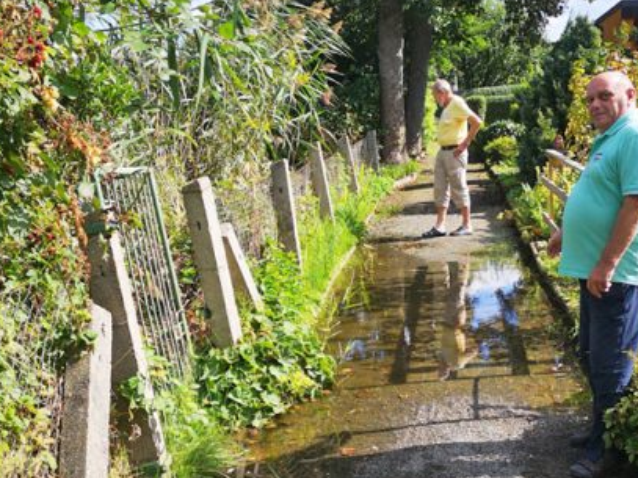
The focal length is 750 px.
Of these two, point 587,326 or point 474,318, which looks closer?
point 587,326

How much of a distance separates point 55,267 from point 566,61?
13.8 m

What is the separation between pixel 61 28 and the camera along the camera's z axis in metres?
2.41

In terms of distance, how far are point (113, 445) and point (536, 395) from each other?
2825 mm

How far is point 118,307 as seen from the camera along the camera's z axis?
3686 millimetres

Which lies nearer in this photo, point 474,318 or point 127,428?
point 127,428

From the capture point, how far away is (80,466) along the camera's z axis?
9.82ft

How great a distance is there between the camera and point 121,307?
12.1ft

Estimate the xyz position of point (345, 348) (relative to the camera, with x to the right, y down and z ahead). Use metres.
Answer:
(0.22, 0.93, 6.30)

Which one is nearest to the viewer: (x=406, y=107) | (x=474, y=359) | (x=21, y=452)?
(x=21, y=452)

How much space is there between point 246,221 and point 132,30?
4054mm

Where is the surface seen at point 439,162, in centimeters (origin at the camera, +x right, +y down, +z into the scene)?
(161, -102, 1026)

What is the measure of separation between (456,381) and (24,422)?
336 cm

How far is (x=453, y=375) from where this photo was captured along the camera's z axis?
551 cm

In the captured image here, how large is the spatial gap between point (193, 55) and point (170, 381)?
1881 mm

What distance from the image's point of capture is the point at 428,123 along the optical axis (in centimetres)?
3345

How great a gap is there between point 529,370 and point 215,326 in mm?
2297

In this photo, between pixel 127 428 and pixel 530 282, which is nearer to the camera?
pixel 127 428

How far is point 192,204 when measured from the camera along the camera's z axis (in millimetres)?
5142

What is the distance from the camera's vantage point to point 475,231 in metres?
11.2

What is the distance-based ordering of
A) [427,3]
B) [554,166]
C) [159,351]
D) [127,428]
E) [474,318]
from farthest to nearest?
1. [427,3]
2. [554,166]
3. [474,318]
4. [159,351]
5. [127,428]

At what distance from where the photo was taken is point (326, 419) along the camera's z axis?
4.89 metres

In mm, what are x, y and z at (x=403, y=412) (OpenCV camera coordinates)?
(554, 1144, 4888)
